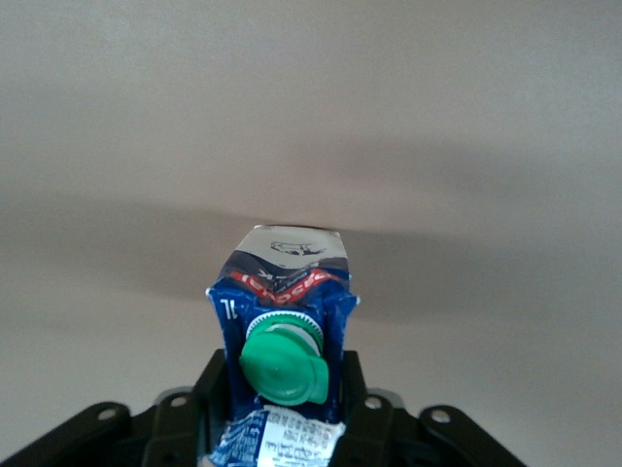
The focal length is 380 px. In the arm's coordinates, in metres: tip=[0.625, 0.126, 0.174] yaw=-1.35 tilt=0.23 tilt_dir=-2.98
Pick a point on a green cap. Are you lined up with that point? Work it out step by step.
Green cap: pixel (282, 364)
Spot straight below the gripper: (288, 372)
Error right in the image ≈ -0.001 m
Error up in the image ≈ 0.019 m
Image right, in the arm's axes = (cos(yaw), sin(yaw)) = (cos(-1.35), sin(-1.35)) = (0.219, -0.976)
Image up, in the arm's axes = (-sin(yaw), cos(yaw)) = (0.976, 0.219)
Move = error right × image right + error up × image up = -0.001 × (0.219, -0.976) + 0.019 × (0.976, 0.219) = (0.018, 0.005) m
Goal = tip + move = (0.625, 0.126) + (0.018, 0.005) = (0.643, 0.131) m
Distance to move = √(0.018² + 0.005²) = 0.019 m
Lined up (within 0.02 m)? 0.019 < 0.02, so yes
